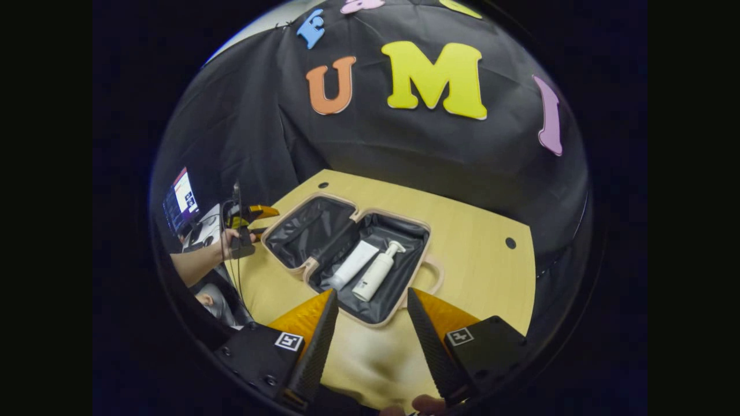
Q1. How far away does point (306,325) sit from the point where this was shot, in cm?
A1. 8.9 cm.

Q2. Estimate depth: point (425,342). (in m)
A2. 0.087 m.

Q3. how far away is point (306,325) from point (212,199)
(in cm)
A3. 122.0 cm.

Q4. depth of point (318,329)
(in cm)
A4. 8.6 cm.

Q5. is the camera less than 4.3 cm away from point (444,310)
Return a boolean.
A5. False

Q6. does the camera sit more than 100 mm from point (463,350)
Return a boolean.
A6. False

